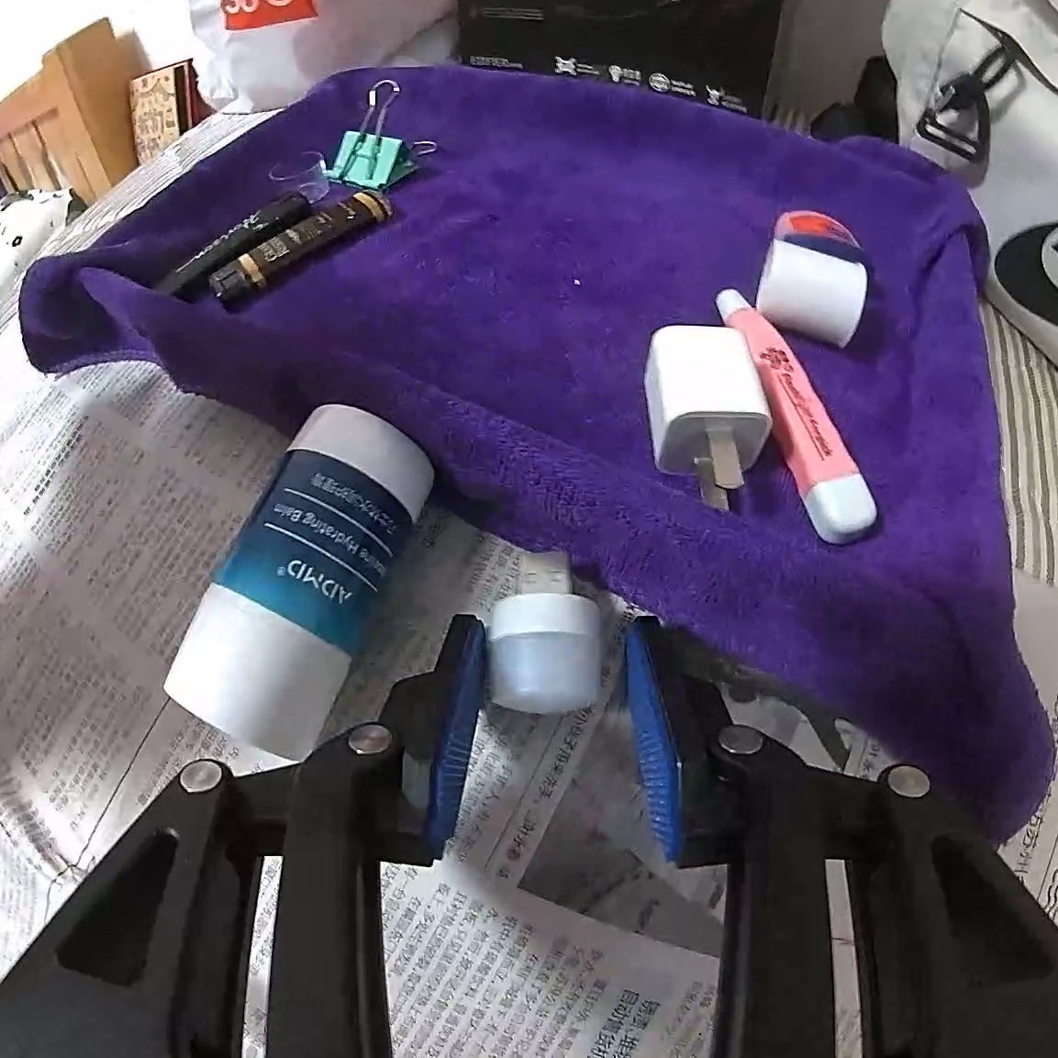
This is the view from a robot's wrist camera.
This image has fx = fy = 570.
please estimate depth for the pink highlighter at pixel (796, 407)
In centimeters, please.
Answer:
14.0 cm
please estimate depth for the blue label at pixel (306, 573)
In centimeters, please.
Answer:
10.0 cm
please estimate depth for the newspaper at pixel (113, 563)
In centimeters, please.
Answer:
13.3 cm
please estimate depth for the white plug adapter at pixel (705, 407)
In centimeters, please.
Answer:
12.1 cm
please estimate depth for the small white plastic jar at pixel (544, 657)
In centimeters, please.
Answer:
10.0 cm
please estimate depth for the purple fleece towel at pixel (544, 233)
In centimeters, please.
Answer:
19.9 cm
